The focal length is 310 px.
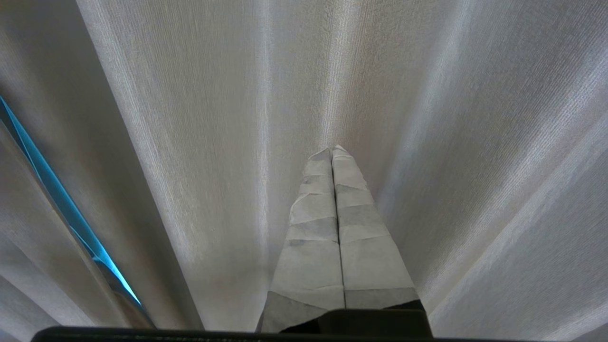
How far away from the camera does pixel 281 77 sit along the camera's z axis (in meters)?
0.423

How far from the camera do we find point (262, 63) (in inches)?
16.07

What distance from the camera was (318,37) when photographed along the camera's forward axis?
1.262ft

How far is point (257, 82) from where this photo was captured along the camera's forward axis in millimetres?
423

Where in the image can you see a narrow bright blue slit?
(57, 199)

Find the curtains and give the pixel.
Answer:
[200, 119]

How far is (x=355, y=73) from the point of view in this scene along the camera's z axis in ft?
1.346
